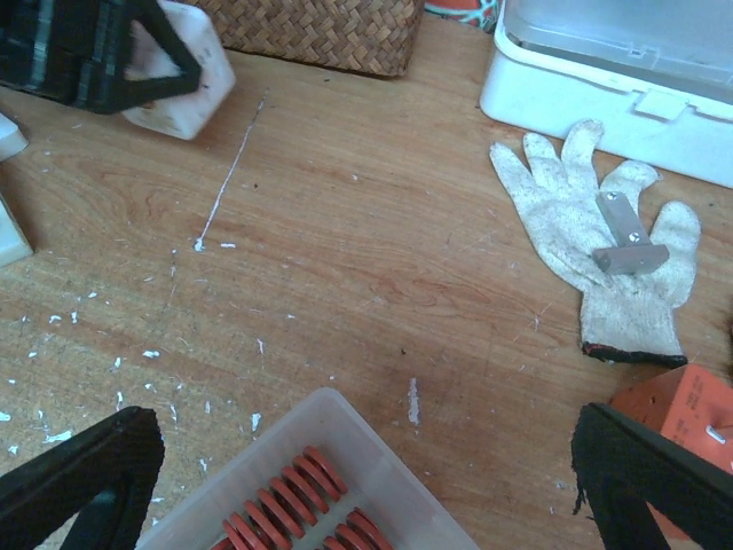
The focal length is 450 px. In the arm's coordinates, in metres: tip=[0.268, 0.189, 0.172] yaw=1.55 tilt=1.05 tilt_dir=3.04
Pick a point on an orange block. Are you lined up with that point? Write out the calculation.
Orange block: pixel (685, 403)
Going straight down, the gripper lands at: (332, 497)
Offset right in the picture ≈ 0.167 m
Offset up in the picture ≈ 0.039 m
Picture right, in the arm's axes = (cos(yaw), sin(yaw)) = (cos(1.55), sin(1.55)) = (0.021, 1.000)
Picture up, in the arm's axes = (-sin(yaw), cos(yaw)) = (-1.000, 0.021)
Move = offset right × picture right + offset up × picture up = 0.167 × (0.021, 1.000) + 0.039 × (-1.000, 0.021) = (-0.035, 0.168) m
New position = tip + move = (0.268, 0.189) + (-0.035, 0.168) = (0.233, 0.357) m
Length of the move = √((-0.035)² + 0.168²) = 0.172 m
Lined up (within 0.02 m)? 0.172 ≥ 0.02, so no
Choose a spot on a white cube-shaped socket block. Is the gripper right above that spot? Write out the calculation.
White cube-shaped socket block: pixel (181, 115)
Going straight down, the gripper lands at: (332, 497)
Offset right in the picture ≈ -0.105 m
Offset up in the picture ≈ 0.206 m
Picture right, in the arm's axes = (cos(yaw), sin(yaw)) = (cos(1.55), sin(1.55)) = (0.021, 1.000)
Picture up, in the arm's axes = (-sin(yaw), cos(yaw)) = (-1.000, 0.021)
Move = offset right × picture right + offset up × picture up = -0.105 × (0.021, 1.000) + 0.206 × (-1.000, 0.021) = (-0.208, -0.101) m
New position = tip + move = (0.268, 0.189) + (-0.208, -0.101) = (0.060, 0.088) m
Length of the move = √((-0.208)² + (-0.101)²) = 0.231 m
Lined up (within 0.02 m)? 0.231 ≥ 0.02, so no
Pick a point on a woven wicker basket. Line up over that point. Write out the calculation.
Woven wicker basket: pixel (352, 34)
Going straight down, the gripper lands at: (332, 497)
Offset right in the picture ≈ 0.000 m
Offset up in the picture ≈ 0.340 m
Picture right, in the arm's axes = (cos(yaw), sin(yaw)) = (cos(1.55), sin(1.55)) = (0.021, 1.000)
Picture up, in the arm's axes = (-sin(yaw), cos(yaw)) = (-1.000, 0.021)
Move = offset right × picture right + offset up × picture up = 0.000 × (0.021, 1.000) + 0.340 × (-1.000, 0.021) = (-0.340, 0.007) m
New position = tip + move = (0.268, 0.189) + (-0.340, 0.007) = (-0.072, 0.196) m
Length of the move = √((-0.340)² + 0.007²) = 0.340 m
Already lined up (within 0.02 m)? 0.340 ≥ 0.02, so no
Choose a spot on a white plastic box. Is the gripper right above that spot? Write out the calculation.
White plastic box: pixel (639, 65)
Going straight down, the gripper lands at: (332, 497)
Offset right in the picture ≈ 0.209 m
Offset up in the picture ≈ 0.280 m
Picture right, in the arm's axes = (cos(yaw), sin(yaw)) = (cos(1.55), sin(1.55)) = (0.021, 1.000)
Picture up, in the arm's axes = (-sin(yaw), cos(yaw)) = (-1.000, 0.021)
Move = offset right × picture right + offset up × picture up = 0.209 × (0.021, 1.000) + 0.280 × (-1.000, 0.021) = (-0.276, 0.215) m
New position = tip + move = (0.268, 0.189) + (-0.276, 0.215) = (-0.008, 0.404) m
Length of the move = √((-0.276)² + 0.215²) = 0.350 m
Lined up (within 0.02 m)? 0.350 ≥ 0.02, so no
